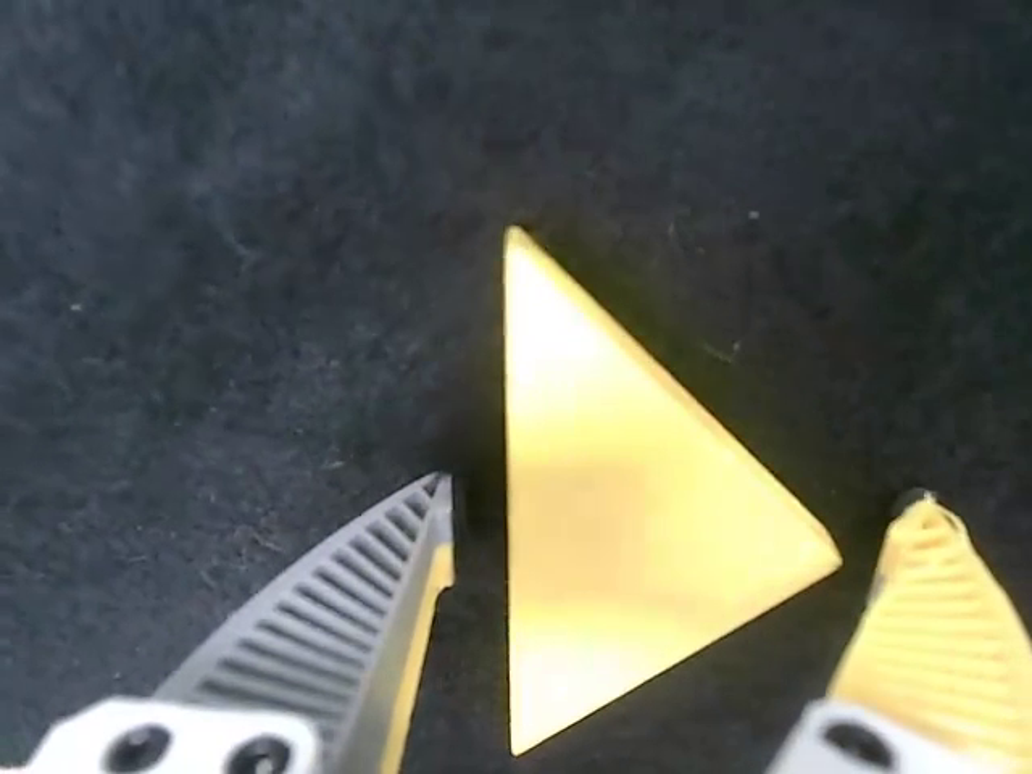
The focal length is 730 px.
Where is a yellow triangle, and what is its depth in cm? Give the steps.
Position in the image: (657, 539)
Edge pixels: (508, 491), (782, 488)
Size in pixels = sqrt((782 - 508)^2 + (491 - 488)^2) = 274 px
True size: about 3.9 cm
Depth = focal length * true size / size in pixels = 730 * 3.9 / 274 = 10.4 cm
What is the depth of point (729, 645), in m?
0.127
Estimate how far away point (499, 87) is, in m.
0.082
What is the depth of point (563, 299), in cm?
9.2
